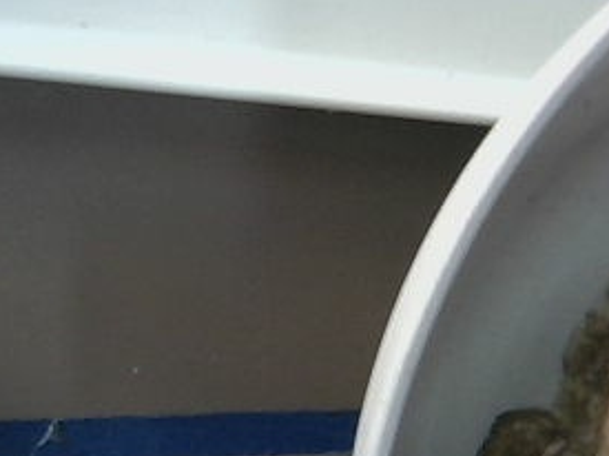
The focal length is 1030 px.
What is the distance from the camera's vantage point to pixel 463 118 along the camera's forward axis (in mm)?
214

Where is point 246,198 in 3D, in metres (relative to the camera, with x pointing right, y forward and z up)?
(-0.012, 0.212, 0.006)

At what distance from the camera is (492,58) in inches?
8.65

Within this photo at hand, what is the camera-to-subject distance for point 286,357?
0.22m

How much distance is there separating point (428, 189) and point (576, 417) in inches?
2.43

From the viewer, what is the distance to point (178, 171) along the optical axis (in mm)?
206

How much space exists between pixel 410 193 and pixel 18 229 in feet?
0.27

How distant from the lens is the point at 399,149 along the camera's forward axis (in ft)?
0.72

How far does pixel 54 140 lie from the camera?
0.20 meters

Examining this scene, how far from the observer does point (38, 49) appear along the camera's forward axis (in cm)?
18.8

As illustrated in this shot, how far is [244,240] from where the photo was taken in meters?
0.21

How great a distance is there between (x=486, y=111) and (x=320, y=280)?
0.05m

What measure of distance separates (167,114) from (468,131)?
6.6cm

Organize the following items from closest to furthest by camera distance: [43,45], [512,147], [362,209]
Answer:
[512,147], [43,45], [362,209]

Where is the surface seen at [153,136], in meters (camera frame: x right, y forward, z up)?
(-0.030, 0.204, 0.018)

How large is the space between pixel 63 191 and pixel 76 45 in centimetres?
2.9

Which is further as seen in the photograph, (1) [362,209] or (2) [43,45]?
(1) [362,209]

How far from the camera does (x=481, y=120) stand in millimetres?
215

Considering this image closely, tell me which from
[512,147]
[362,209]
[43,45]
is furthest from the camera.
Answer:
[362,209]

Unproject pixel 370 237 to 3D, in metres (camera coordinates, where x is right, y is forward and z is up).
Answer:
(0.014, 0.221, -0.002)

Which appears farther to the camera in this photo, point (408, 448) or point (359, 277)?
point (359, 277)

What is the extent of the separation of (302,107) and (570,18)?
0.06 meters
